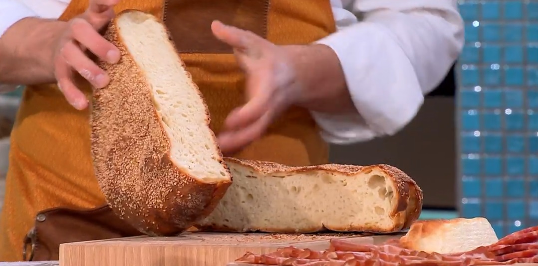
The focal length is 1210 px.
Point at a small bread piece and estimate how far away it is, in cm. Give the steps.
Location: (315, 198)
Opposite edges: (221, 200), (421, 197)
Span in pixels = √((421 - 221)² + (200 - 197)²) = 200 px
Real span ≈ 27.9 cm
Depth = focal length · real span / span in pixels = 1210 · 27.9 / 200 = 168.8 cm
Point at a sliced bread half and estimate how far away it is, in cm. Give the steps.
Location: (153, 133)
Opposite edges: (130, 10), (173, 233)
Span in pixels = √((173 - 130)² + (233 - 10)²) = 227 px
Real span ≈ 29.3 cm
Depth = focal length · real span / span in pixels = 1210 · 29.3 / 227 = 156.2 cm
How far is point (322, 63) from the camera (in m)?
1.742
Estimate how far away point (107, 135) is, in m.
1.584
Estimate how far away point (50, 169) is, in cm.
177.3
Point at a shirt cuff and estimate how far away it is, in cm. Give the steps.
Location: (372, 84)
Opposite edges: (371, 138), (373, 23)
Span in pixels = √((373 - 371)² + (138 - 23)²) = 115 px
Real span ≈ 17.4 cm
Depth = focal length · real span / span in pixels = 1210 · 17.4 / 115 = 183.1 cm
